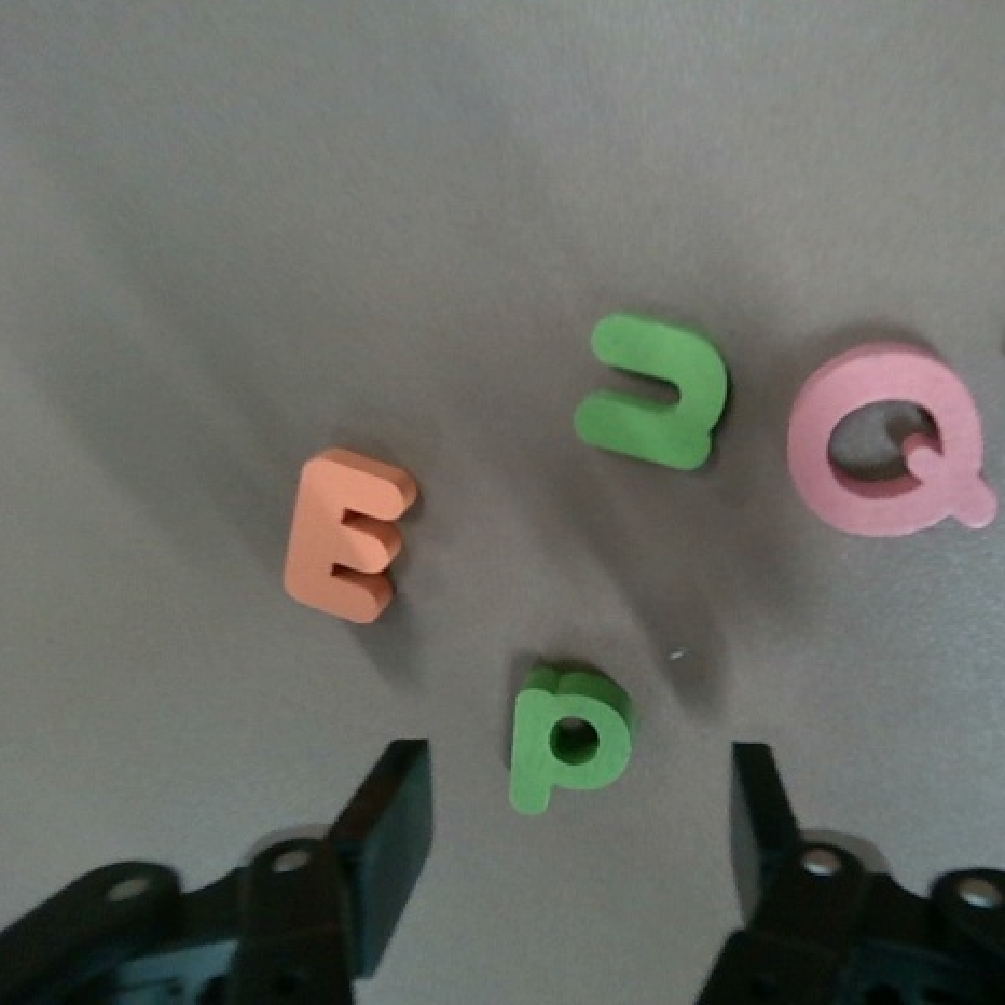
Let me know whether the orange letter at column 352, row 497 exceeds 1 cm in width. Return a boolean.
True
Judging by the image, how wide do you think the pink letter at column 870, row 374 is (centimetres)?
Something like 3.1 cm.
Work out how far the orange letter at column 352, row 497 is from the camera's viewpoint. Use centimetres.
The camera is 15.7 cm from the orange letter at column 352, row 497.
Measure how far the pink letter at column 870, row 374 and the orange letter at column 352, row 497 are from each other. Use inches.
I'd say 3.8 in.
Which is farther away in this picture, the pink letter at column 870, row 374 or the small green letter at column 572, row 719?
The small green letter is further.
